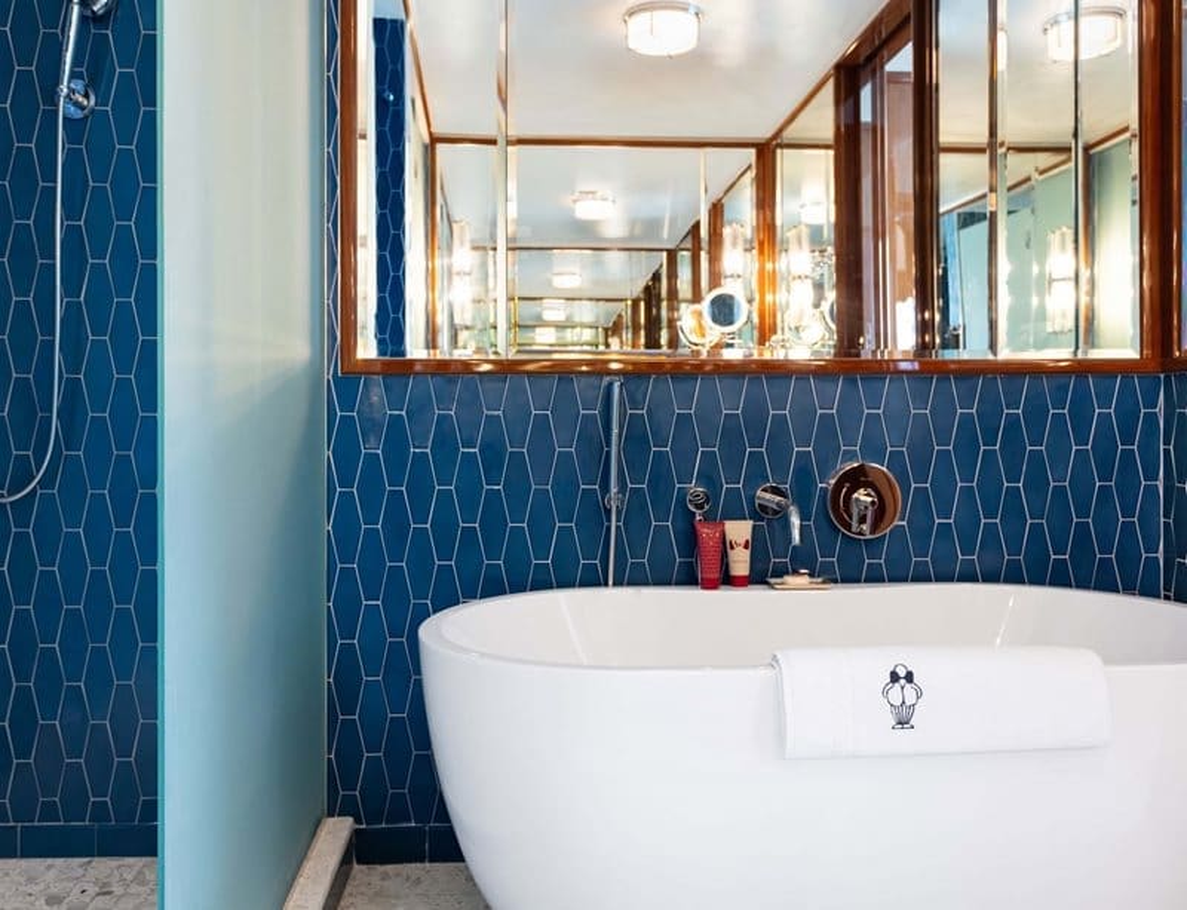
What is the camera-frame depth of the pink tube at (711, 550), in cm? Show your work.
Edges: (709, 520), (710, 589)
Physical span across the line of sight ≈ 16.2 cm
Apparent span = √((710 − 709)² + (589 − 520)²) = 69 px
Focal length ≈ 1050 px
Distance = focal length × physical span ÷ apparent span = 1050 × 16.2 ÷ 69 = 246.5 cm
